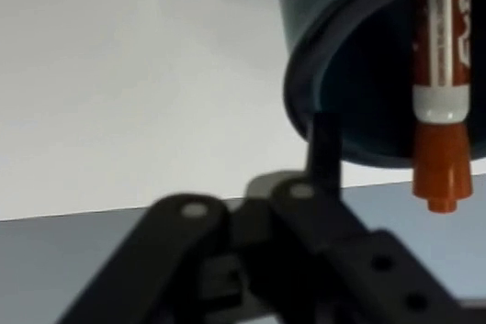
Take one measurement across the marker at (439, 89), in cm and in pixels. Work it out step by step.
True span ≈ 1.6 cm
Opposite edges: (412, 89), (469, 89)
Apparent span = 469 − 412 = 57 px
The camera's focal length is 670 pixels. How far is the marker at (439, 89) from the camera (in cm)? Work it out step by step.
Depth = focal length × true span ÷ apparent span = 670 × 1.6 ÷ 57 = 18.8 cm
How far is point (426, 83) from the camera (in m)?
0.20
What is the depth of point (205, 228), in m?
0.11
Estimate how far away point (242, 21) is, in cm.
28.2
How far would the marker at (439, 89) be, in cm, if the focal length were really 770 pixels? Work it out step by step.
Depth = focal length × true span ÷ apparent span = 770 × 1.6 ÷ 57 = 21.6 cm
